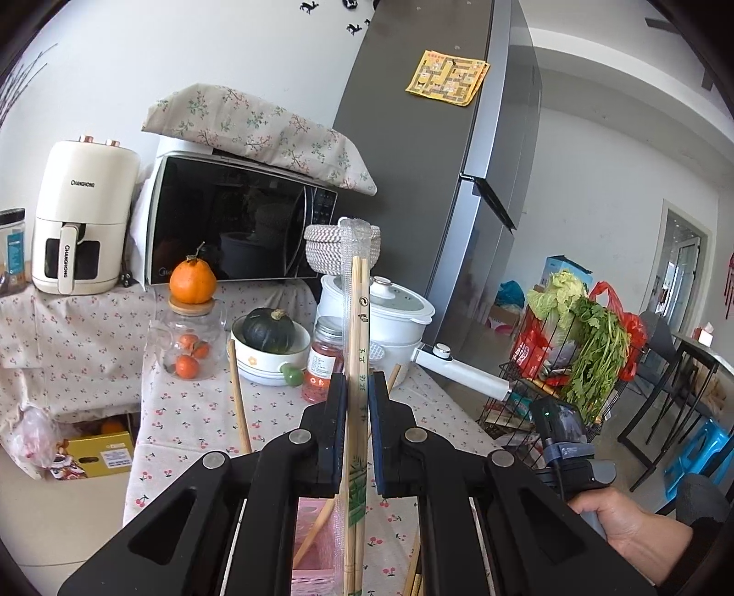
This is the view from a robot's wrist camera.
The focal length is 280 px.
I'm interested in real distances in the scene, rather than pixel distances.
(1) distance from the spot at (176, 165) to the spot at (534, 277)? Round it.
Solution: As the crow flies, the spot at (176, 165) to the spot at (534, 277) is 3.12m.
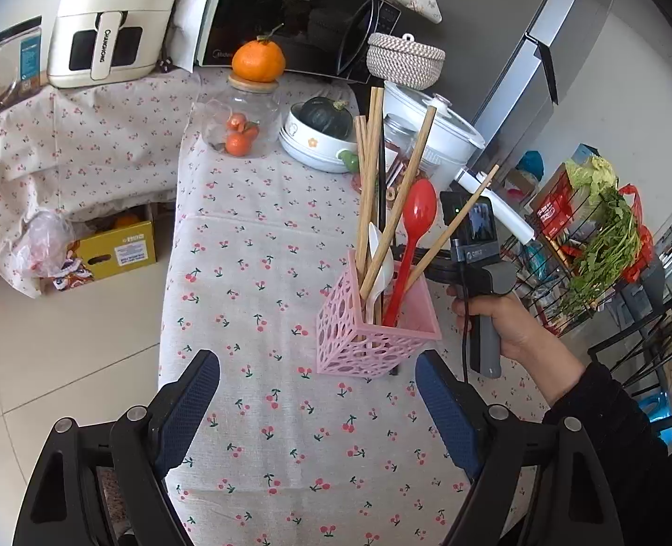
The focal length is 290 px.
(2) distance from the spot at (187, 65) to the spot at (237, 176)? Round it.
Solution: As the crow flies, the spot at (187, 65) to the spot at (237, 176) is 0.27m.
